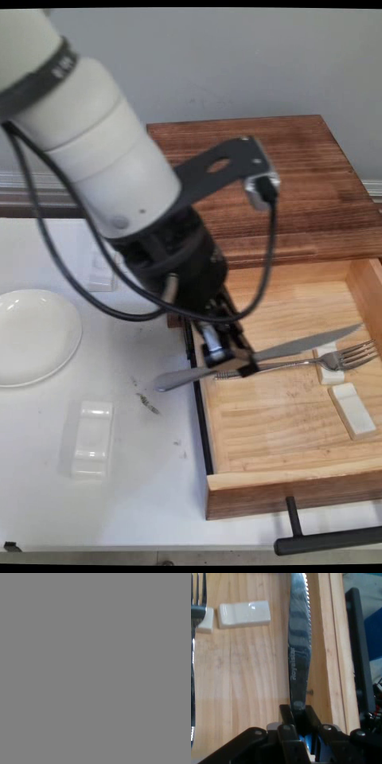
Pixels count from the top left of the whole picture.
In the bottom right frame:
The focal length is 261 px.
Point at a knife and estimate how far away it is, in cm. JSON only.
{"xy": [299, 651], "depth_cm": 16.7}
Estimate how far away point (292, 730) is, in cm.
13.8
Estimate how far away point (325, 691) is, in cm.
30.9
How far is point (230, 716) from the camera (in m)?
0.356
